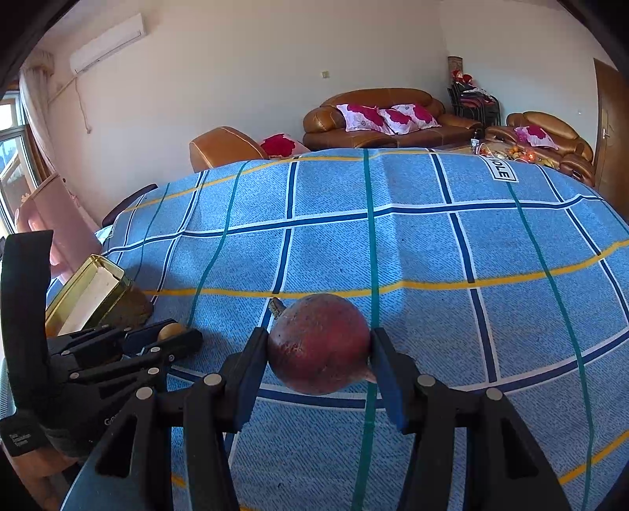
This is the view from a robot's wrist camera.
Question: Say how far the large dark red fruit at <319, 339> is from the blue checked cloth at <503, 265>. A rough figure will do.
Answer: 16 cm

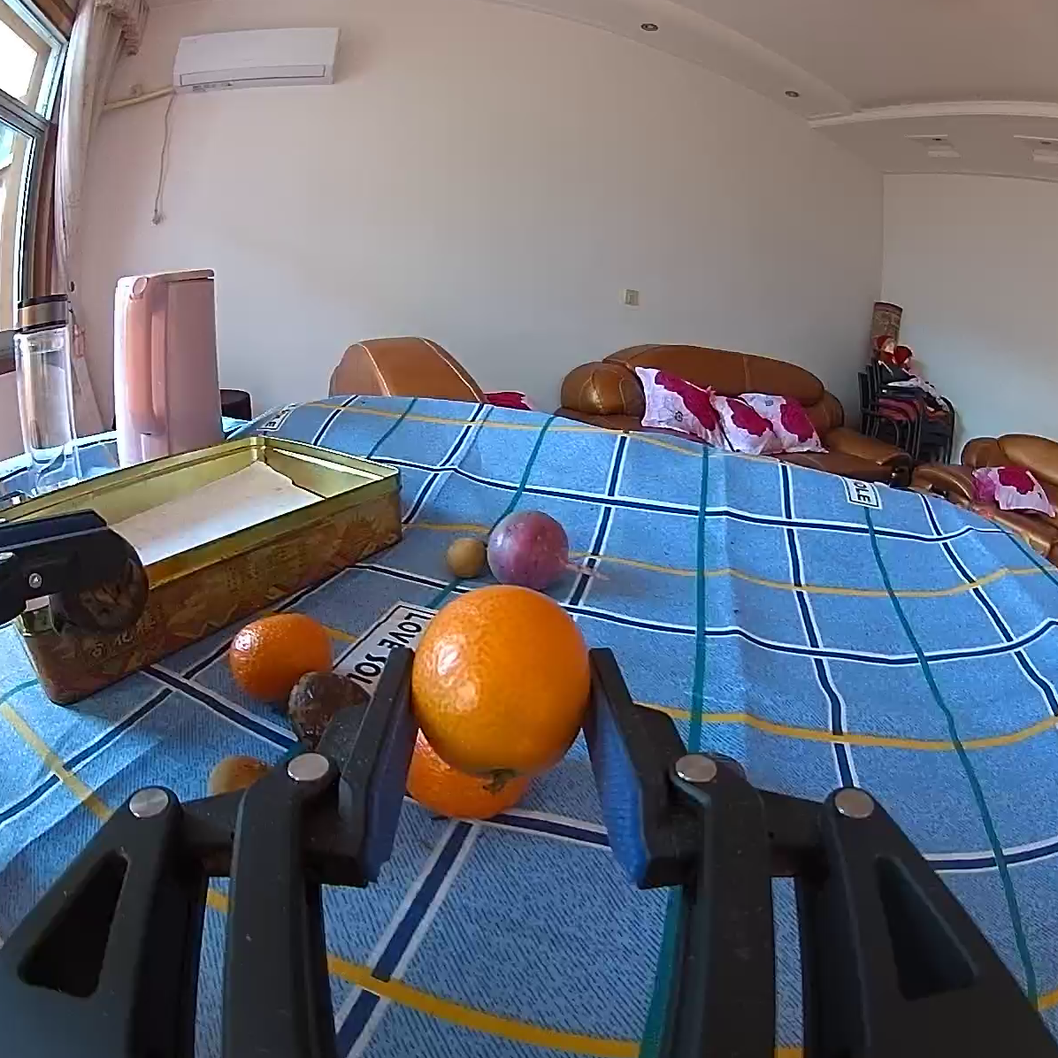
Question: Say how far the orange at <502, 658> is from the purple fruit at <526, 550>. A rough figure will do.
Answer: 23 cm

